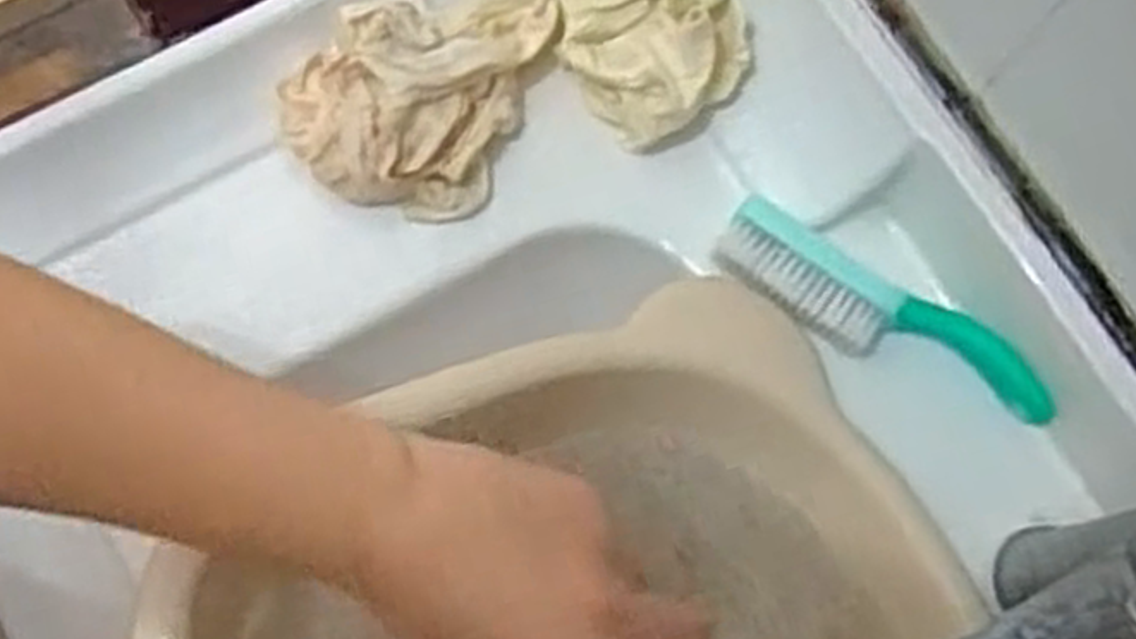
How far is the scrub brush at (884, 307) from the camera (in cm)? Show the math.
Edge pixels: (725, 232), (1055, 417)
Real span parallel to the image plane: about 17.0 cm
Span in the image = sqrt((1055 - 725)^2 + (417 - 232)^2) = 378 px
Focal length: about 1330 px
Distance = focal length * real span / span in the image = 1330 * 17.0 / 378 = 59.8 cm
